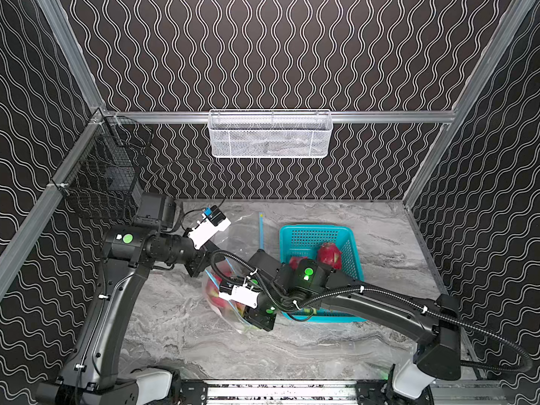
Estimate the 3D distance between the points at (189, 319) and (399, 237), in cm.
84.6
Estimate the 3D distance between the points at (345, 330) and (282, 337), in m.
0.197
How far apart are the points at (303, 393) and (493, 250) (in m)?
0.672
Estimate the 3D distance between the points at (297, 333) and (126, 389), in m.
0.553
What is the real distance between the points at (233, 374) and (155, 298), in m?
0.360
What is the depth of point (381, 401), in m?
0.751
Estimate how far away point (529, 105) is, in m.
0.700
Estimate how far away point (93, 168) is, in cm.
94.6
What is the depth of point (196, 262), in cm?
57.5
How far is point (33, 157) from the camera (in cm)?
66.9
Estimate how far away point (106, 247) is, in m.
0.443
